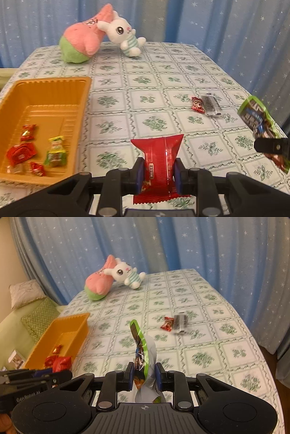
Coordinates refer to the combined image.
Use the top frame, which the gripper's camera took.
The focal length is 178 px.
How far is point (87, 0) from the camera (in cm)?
75.2
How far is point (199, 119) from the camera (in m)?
0.43
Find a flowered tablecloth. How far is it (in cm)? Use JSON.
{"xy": [155, 82], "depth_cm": 51.6}
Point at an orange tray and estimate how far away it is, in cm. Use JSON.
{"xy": [45, 92], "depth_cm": 36.7}
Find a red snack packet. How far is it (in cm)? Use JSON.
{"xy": [159, 158], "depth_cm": 14.4}
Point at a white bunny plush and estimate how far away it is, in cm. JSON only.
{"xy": [123, 33], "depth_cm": 55.9}
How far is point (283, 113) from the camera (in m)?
1.15
